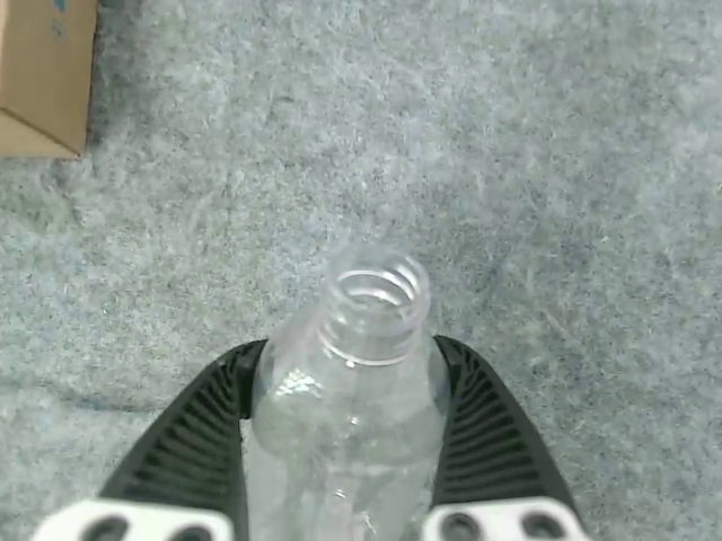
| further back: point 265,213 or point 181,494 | point 265,213 |
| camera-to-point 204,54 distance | 198 millimeters |
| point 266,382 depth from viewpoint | 121 millimeters |
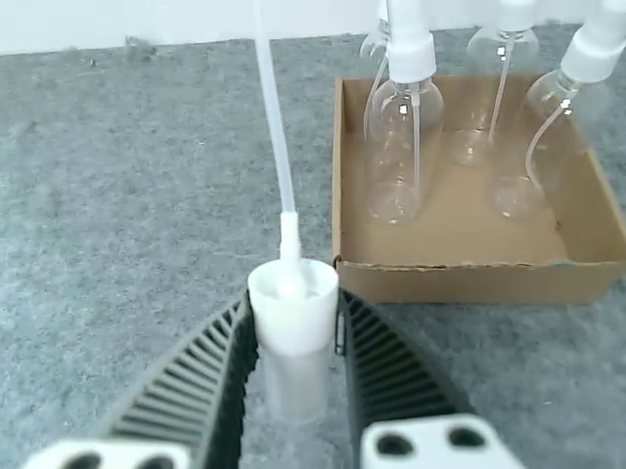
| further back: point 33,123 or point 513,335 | point 33,123 |
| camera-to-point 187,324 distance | 283 millimeters |
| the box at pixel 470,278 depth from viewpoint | 251 millimeters |
